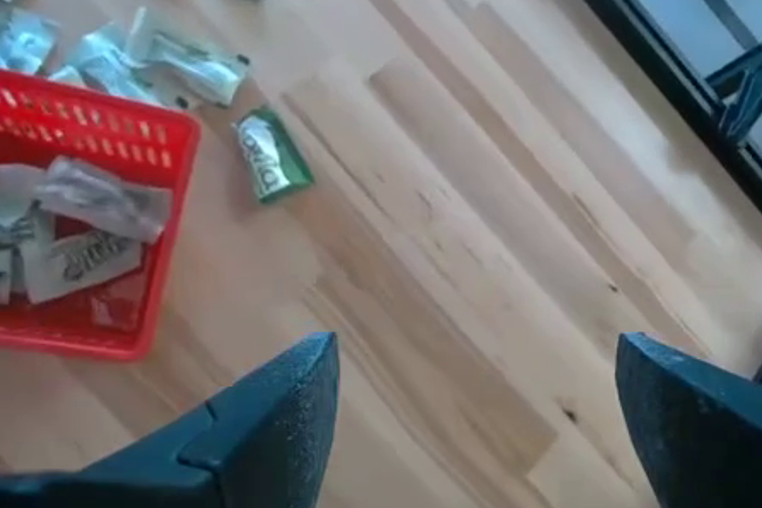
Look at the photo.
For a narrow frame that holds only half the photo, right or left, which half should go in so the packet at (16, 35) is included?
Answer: left
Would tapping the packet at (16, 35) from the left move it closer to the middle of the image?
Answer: yes
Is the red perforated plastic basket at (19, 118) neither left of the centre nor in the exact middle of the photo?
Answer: no
